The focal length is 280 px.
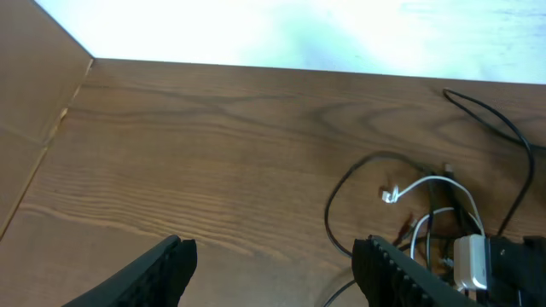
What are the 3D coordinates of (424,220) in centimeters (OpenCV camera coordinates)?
(22.7, 10.1, 41.8)

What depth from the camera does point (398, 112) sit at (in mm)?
489

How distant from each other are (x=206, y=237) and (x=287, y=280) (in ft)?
0.47

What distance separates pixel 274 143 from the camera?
0.50m

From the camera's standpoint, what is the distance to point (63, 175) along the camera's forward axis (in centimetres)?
53.1

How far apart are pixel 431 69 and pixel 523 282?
0.38 metres

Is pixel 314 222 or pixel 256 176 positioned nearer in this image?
pixel 314 222

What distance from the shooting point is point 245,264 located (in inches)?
16.81

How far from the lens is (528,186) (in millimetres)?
416

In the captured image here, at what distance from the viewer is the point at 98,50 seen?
61.0 cm

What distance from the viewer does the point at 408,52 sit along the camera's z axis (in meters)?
0.46

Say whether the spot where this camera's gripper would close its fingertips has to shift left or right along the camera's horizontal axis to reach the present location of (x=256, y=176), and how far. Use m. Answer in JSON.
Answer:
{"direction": "left", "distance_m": 0.031}

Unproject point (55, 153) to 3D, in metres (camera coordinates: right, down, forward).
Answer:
(-0.441, -0.002, 0.552)

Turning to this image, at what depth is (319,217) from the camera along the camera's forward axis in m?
0.44

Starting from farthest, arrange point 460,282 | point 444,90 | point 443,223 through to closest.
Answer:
point 444,90 → point 443,223 → point 460,282

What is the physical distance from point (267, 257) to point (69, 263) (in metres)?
0.34

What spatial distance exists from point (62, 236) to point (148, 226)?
0.16 metres

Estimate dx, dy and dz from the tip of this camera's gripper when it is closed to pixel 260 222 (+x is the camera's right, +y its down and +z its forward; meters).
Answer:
(-0.022, 0.077, 0.353)

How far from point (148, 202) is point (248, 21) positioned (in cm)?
35.6

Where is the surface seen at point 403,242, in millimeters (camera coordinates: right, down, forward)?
(190, 132, 410)

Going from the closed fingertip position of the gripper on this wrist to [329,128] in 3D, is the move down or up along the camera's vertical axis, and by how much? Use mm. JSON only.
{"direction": "up", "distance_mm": 79}

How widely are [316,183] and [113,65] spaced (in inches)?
20.84

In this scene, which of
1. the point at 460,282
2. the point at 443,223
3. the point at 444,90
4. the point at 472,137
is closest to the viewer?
the point at 460,282

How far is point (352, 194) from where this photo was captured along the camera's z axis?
0.45 meters

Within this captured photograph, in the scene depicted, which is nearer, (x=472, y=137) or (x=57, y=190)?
(x=472, y=137)

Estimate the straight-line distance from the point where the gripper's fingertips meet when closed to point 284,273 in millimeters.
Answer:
352

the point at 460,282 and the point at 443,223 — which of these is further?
the point at 443,223
